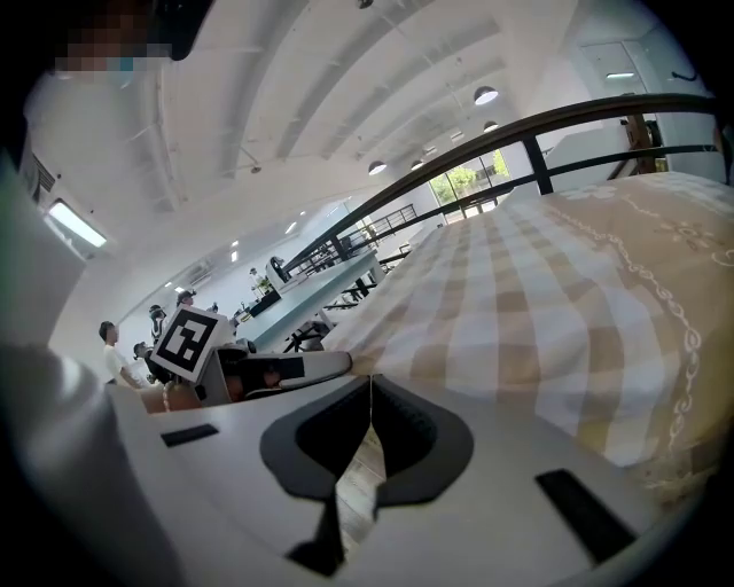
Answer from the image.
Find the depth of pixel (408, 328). Approx. 0.21 meters
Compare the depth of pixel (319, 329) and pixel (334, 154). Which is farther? Pixel (334, 154)
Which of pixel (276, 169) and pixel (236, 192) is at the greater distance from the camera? Pixel (276, 169)
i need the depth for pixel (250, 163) Approx. 2.77 meters
